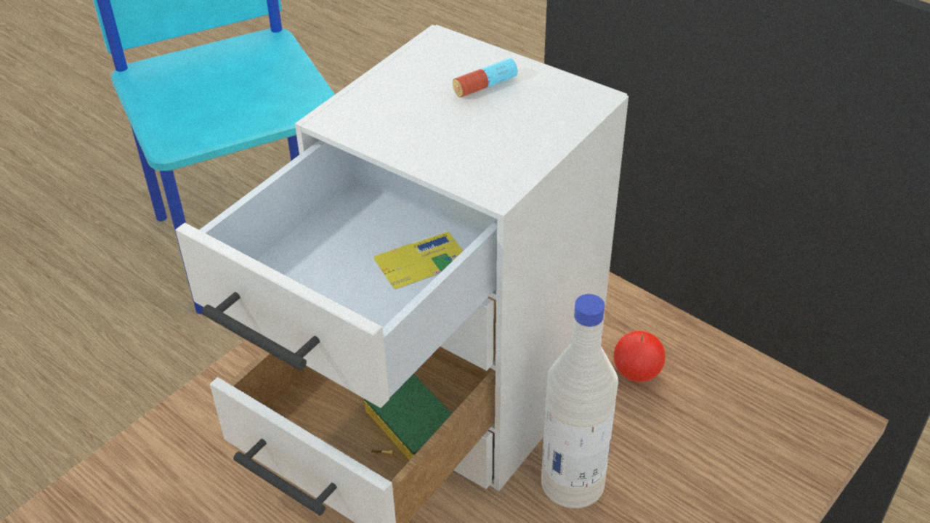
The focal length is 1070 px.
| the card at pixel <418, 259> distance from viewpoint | 43 inches |
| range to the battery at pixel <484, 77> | 44 inches |
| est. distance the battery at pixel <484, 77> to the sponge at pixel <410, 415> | 15 inches |
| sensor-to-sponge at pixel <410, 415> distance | 47 inches |
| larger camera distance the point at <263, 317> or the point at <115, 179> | The point at <115, 179> |
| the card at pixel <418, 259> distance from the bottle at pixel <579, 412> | 9 inches |
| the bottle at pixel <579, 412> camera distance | 45 inches |
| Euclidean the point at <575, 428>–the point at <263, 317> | 15 inches |
